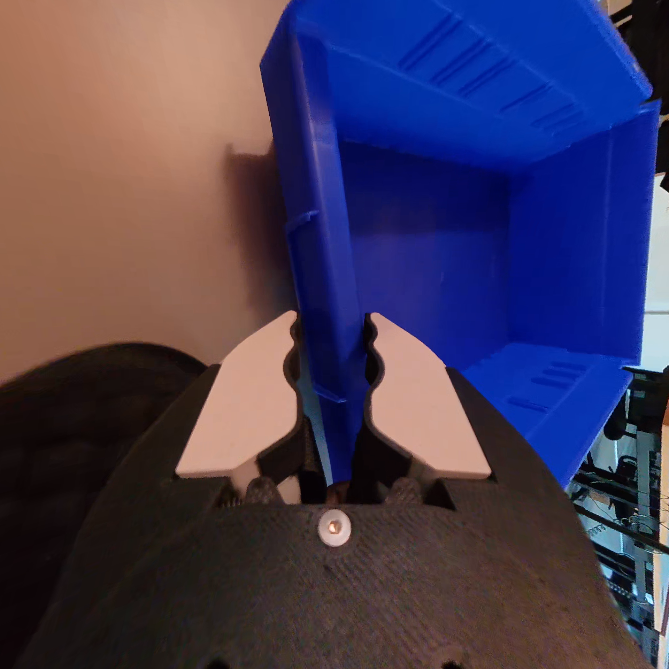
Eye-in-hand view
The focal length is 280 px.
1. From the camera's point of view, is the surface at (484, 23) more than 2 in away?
yes
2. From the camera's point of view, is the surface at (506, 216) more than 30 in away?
no
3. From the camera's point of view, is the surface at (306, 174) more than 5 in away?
no
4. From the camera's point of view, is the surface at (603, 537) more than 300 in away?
no
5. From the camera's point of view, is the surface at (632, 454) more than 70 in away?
yes
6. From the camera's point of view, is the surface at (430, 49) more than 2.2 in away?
yes
